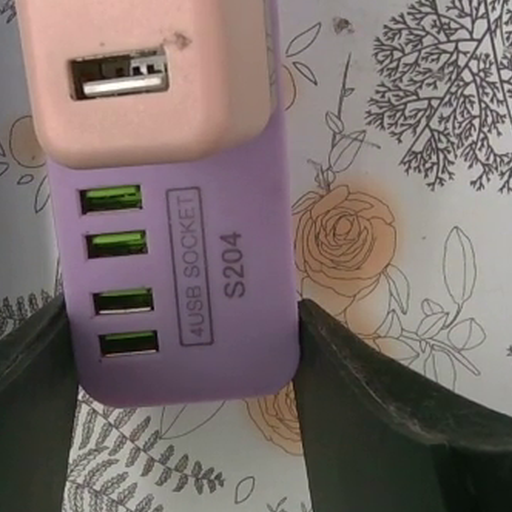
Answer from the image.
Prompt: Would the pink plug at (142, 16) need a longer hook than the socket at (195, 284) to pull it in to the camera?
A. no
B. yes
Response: A

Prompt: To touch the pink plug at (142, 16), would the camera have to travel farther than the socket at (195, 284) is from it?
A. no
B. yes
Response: A

